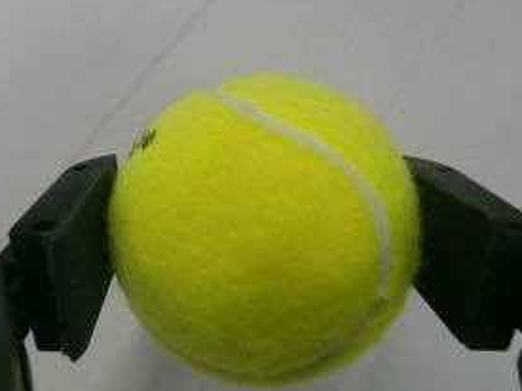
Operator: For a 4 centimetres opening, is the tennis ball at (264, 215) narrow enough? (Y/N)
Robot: N
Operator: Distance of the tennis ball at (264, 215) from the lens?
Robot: 7.4 centimetres
